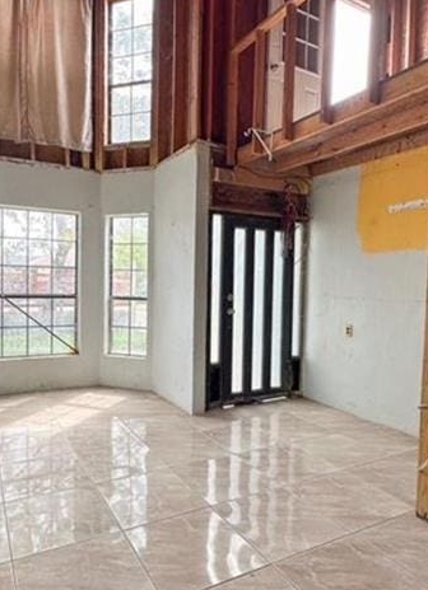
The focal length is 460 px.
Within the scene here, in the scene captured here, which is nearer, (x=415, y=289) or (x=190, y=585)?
(x=190, y=585)

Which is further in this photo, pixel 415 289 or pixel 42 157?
pixel 42 157

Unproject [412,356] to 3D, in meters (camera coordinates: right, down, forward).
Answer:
(1.77, 0.55, 4.49)

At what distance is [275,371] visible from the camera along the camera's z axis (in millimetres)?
5485

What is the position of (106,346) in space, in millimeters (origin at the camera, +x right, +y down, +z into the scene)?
(-1362, 635, 5668)

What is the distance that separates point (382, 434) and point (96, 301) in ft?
11.1

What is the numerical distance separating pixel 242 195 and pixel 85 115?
2192mm

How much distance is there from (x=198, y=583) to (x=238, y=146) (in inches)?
154

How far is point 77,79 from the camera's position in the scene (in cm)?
527

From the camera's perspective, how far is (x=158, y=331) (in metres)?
5.37

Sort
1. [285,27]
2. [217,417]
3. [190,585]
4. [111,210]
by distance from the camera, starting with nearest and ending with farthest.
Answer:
[190,585]
[285,27]
[217,417]
[111,210]

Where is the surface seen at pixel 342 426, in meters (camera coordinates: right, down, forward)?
(1.18, 1.24, 4.62)

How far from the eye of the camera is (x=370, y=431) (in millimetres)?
4517

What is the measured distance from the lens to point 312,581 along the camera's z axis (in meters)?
2.25

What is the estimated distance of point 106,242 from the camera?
5.60 m

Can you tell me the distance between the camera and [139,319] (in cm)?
562

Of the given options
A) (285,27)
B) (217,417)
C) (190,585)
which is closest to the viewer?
(190,585)

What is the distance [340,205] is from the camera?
16.8ft

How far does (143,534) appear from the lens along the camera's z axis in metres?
2.53

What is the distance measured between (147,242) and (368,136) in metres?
2.69

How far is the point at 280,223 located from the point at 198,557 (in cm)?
371

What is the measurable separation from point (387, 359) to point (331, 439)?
1.01 metres
